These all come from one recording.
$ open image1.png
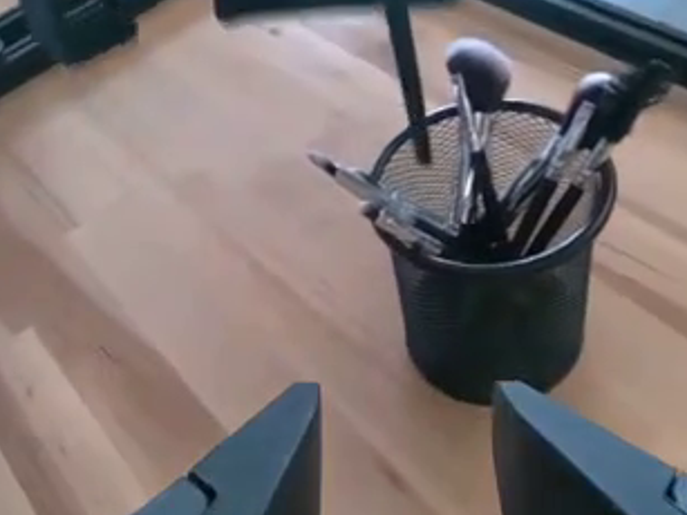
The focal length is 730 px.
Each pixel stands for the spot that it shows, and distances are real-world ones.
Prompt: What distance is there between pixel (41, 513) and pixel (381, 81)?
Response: About 0.317 m.

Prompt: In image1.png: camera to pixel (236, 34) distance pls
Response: It's about 0.540 m away.

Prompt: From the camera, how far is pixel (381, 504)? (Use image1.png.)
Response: The depth is 0.296 m.

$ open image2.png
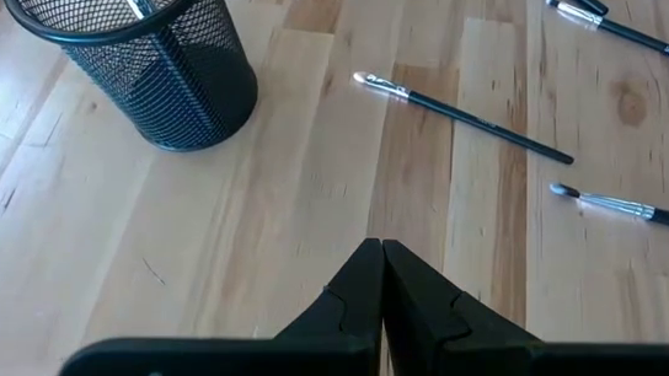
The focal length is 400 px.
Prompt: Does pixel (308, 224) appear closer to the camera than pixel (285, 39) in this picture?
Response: yes

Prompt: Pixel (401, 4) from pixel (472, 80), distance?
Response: Best guess: 0.081 m.

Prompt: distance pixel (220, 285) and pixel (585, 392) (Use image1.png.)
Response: roughly 0.191 m

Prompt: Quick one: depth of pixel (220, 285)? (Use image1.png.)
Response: Pixel (220, 285) sits about 0.388 m away.

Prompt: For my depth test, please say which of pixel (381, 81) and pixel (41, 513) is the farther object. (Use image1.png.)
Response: I think pixel (381, 81).

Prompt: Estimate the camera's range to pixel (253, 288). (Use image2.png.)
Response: Roughly 0.210 m from the viewpoint.

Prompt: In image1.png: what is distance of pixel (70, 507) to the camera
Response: The depth is 0.321 m.

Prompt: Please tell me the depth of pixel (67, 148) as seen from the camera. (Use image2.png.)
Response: Somewhere near 0.251 m.

